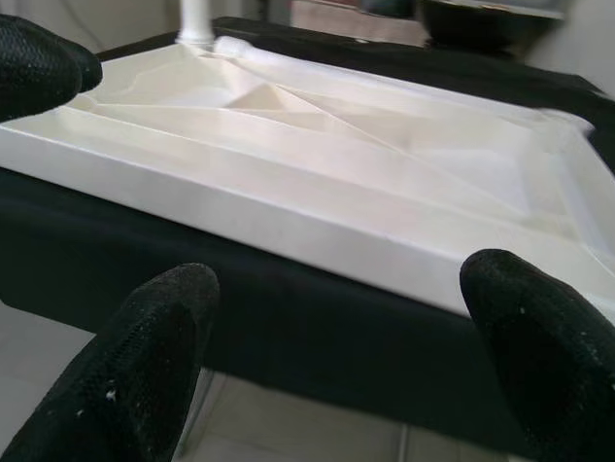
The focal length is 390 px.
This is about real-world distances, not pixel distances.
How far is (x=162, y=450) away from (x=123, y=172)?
201 mm

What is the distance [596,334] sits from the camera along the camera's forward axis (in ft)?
0.212

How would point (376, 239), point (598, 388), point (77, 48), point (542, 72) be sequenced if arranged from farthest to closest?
point (542, 72), point (376, 239), point (77, 48), point (598, 388)

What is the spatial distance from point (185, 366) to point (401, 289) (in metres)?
0.160

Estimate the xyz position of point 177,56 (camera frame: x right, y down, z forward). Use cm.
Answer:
(-17.4, -23.3, 52.4)

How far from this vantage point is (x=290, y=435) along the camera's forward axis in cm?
84.2

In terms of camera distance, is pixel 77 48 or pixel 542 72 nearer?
pixel 77 48

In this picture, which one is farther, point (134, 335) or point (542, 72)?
point (542, 72)

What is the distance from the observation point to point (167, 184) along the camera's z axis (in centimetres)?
23.1

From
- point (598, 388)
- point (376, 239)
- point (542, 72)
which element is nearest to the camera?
point (598, 388)

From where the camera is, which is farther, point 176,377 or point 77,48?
point 77,48

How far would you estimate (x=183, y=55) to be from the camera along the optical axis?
532 millimetres

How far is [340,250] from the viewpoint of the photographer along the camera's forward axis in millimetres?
220

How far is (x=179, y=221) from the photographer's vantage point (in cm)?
24.3

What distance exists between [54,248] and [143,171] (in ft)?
0.282

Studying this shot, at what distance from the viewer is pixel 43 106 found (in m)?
0.095

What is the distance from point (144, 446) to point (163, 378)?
0.011m

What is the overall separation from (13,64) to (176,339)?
0.080 meters

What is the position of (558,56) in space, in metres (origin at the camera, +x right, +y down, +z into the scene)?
(0.588, -0.408, 0.917)

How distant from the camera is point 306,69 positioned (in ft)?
1.692

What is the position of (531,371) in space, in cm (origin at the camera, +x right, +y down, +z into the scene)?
(4.2, 2.6, 7.4)

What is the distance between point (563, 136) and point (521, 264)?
408 mm

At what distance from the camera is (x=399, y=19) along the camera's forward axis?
109.9 cm
